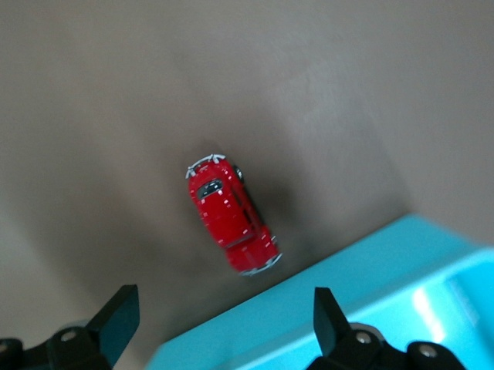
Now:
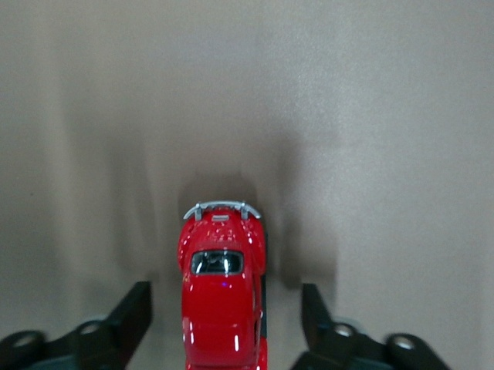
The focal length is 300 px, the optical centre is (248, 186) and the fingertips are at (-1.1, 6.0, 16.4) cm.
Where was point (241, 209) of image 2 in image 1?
[212, 157]
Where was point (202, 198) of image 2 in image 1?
[191, 163]
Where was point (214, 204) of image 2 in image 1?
[197, 163]
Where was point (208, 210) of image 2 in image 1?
[196, 167]
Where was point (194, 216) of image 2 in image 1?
[190, 174]
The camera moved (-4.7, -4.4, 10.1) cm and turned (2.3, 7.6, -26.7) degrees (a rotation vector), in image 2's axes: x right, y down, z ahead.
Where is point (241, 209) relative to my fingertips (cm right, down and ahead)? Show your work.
Match in image 1: (212, 157)
Lens distortion: small
Corrected for the turn = (212, 157) rotated by (-2.3, -7.6, 26.7) degrees = (187, 146)
Parallax in y = 146 − 209 = -63 px
Pixels from centre = 146 − 186 = -40 px
Depth = (focal length × move down − pixels from centre × move ahead) ÷ parallax = (300 × (-4.4) − (-40) × 10.1) ÷ (-63) = (-1320 − (-404)) ÷ (-63) = -916 ÷ (-63) = 14.5 cm
Right of the camera = (x − centre x) × depth ÷ focal length = (241 − 248) × 14.5 ÷ 300 = -0.3 cm
Down from the camera = (y − centre y) × depth ÷ focal length = (209 − 186) × 14.5 ÷ 300 = 1.1 cm
Offset = (right, down, depth) − fingertips = (-0.3, 1.1, 14.5) − (-1.1, 6.0, 16.4) = (0.8, -4.9, -1.9) cm
Between the fingers? no
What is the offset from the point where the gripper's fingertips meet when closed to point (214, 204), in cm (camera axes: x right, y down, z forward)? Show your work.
Match in image 1: (197, 163)
Lens distortion: small
Corrected for the turn = (197, 163) rotated by (-2.3, -7.6, 26.7) degrees = (170, 144)
Parallax in y = 144 − 204 = -60 px
Pixels from centre = 144 − 186 = -42 px
Depth = (focal length × move down − pixels from centre × move ahead) ÷ parallax = (300 × (-4.4) − (-42) × 10.1) ÷ (-60) = (-1320 − (-424.2)) ÷ (-60) = -895.8 ÷ (-60) = 14.9 cm
Right of the camera = (x − centre x) × depth ÷ focal length = (214 − 248) × 14.9 ÷ 300 = -1.7 cm
Down from the camera = (y − centre y) × depth ÷ focal length = (204 − 186) × 14.9 ÷ 300 = 0.9 cm
Offset = (right, down, depth) − fingertips = (-1.7, 0.9, 14.9) − (-1.1, 6.0, 16.4) = (-0.6, -5.1, -1.5) cm
Between the fingers? no
